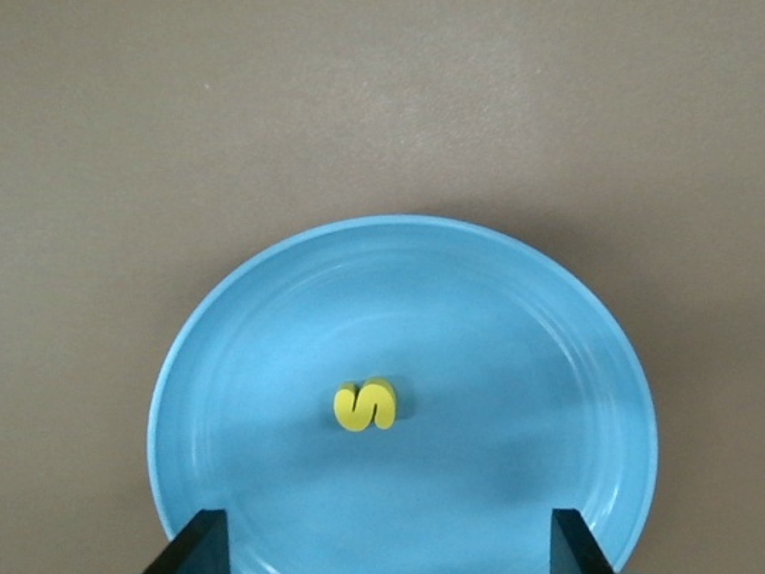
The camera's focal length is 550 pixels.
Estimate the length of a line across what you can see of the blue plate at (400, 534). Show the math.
Real size ≈ 19.3 cm
Edges: (149, 431), (655, 431)
Size in pixels = 655 - 149 = 506 px
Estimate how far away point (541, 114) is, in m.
0.209
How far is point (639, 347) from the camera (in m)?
0.230
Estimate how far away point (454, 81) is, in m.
0.206
